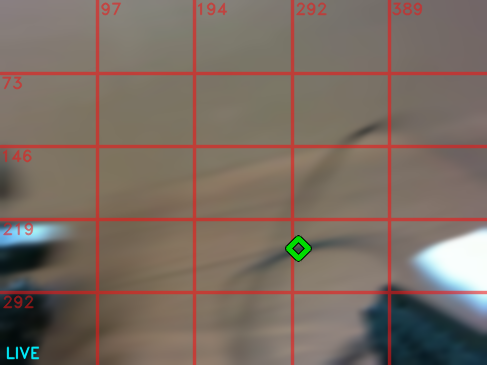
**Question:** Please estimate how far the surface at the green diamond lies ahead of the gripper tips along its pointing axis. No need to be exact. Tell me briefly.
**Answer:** Estimated 24 cm.

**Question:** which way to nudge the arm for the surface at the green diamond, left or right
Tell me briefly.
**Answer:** Pretty sure it's right.

